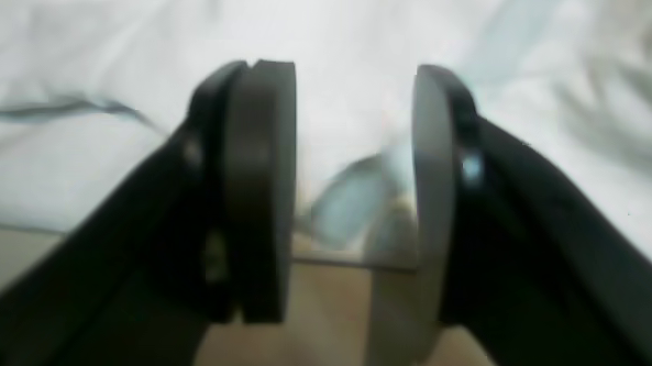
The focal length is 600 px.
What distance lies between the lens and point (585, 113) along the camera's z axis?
17.9 centimetres

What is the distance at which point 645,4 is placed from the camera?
172 millimetres

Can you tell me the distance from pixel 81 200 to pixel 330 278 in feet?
0.39

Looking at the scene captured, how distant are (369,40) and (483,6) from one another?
40mm

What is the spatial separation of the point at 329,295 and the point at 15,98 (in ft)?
0.55

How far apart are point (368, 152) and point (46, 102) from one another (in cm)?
15.1

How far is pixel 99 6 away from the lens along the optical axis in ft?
0.86

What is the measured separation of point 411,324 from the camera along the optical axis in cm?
20.0

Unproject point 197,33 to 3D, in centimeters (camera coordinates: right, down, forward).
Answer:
(-5.0, -5.9, 23.5)

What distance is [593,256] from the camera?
7.0 cm

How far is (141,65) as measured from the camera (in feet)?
0.80

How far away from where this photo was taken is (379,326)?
8.07 inches

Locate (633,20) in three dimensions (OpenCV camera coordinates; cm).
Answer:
(9.2, -4.8, 17.4)

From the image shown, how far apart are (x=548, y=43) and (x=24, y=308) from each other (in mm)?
168

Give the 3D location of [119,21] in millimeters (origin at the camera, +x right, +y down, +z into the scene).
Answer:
(-87, -68, 254)

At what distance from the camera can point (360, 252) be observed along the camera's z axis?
208 mm

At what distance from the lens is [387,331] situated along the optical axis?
0.20 metres
